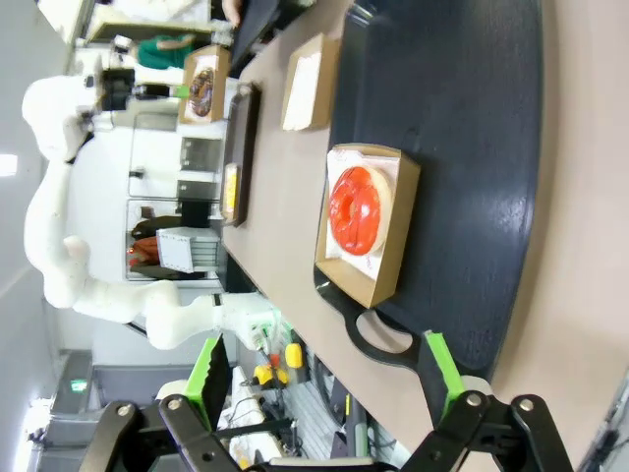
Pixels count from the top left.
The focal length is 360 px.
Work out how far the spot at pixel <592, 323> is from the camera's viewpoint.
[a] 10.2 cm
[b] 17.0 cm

b

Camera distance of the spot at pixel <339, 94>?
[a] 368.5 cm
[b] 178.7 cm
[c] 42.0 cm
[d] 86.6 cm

c

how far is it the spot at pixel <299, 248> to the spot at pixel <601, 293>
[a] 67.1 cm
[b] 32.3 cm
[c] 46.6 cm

c

